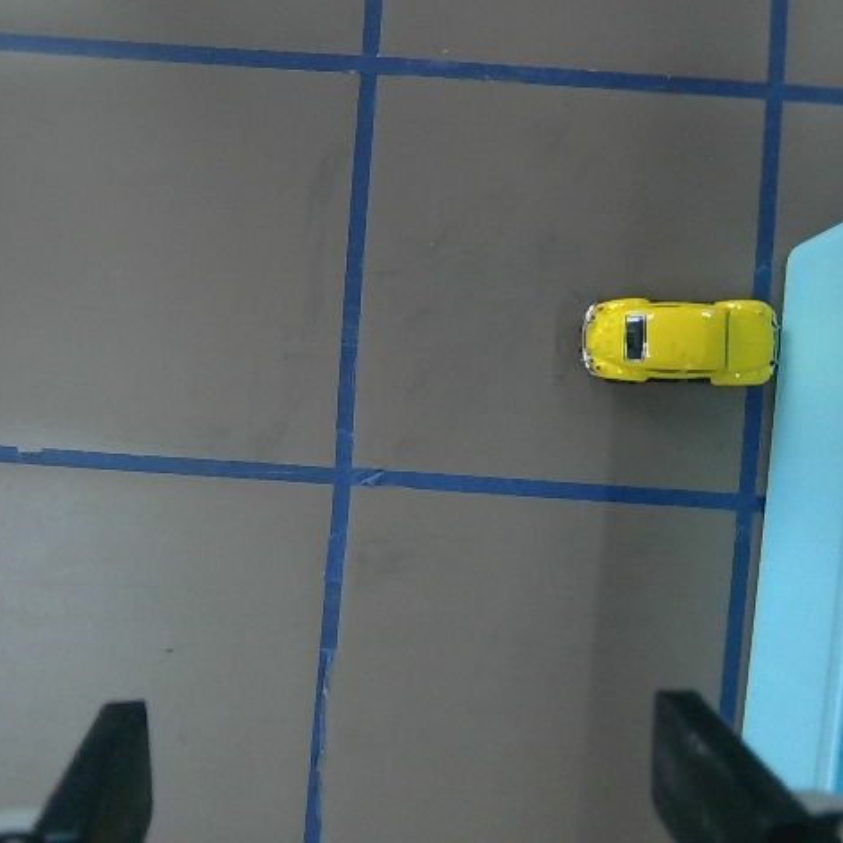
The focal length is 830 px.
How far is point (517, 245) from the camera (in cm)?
48.4
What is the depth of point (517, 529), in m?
0.489
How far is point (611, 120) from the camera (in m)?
0.482
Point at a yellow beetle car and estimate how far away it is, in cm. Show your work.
Location: (634, 338)
Endpoints: (583, 340), (777, 343)
Size in pixels = sqrt((777 - 583)^2 + (343 - 340)^2) = 194 px
Actual size: about 10.9 cm
Depth = focal length * actual size / size in pixels = 830 * 10.9 / 194 = 46.6 cm
